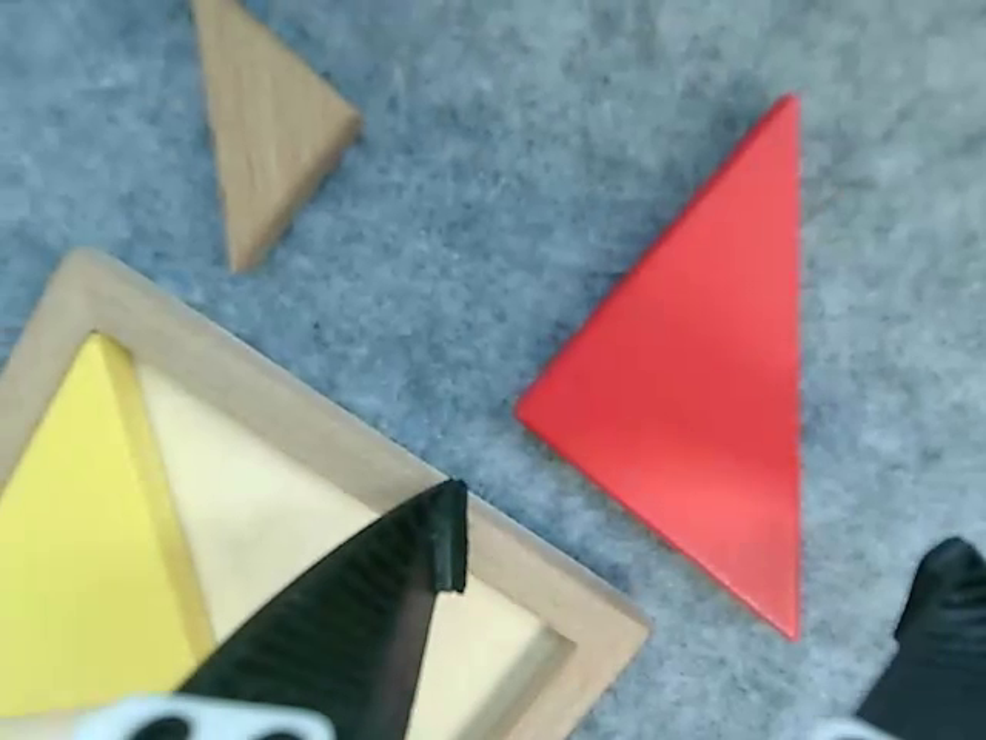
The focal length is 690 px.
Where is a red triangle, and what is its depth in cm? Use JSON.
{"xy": [709, 387], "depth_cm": 12.1}
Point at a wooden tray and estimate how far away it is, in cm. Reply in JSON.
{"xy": [279, 407], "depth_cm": 12.2}
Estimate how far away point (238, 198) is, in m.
0.12
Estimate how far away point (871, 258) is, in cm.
12.4
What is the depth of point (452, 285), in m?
0.13
